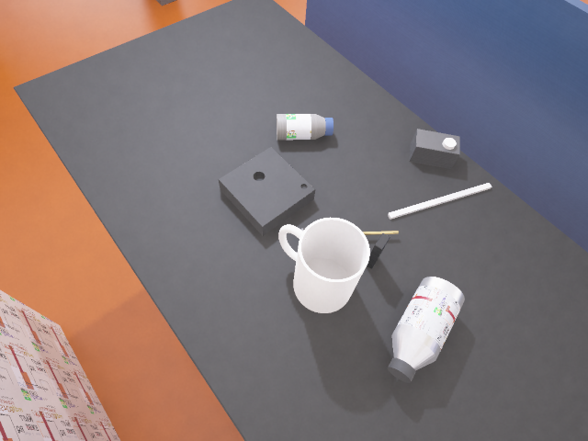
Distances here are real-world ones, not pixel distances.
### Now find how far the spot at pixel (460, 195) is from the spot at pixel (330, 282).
0.32 m

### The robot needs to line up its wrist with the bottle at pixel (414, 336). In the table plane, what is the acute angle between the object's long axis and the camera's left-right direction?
55°

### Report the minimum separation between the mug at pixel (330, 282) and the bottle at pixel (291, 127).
0.20 m

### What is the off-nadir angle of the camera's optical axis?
30°

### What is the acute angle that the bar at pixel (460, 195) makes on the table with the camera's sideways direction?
20°

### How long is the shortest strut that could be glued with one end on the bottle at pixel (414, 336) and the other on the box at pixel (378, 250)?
0.06 m

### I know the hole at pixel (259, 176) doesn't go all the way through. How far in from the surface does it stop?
0.01 m

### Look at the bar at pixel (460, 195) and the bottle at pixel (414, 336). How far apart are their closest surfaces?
0.11 m

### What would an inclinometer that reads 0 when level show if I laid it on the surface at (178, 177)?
0°

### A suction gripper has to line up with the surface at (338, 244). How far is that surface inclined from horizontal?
90°

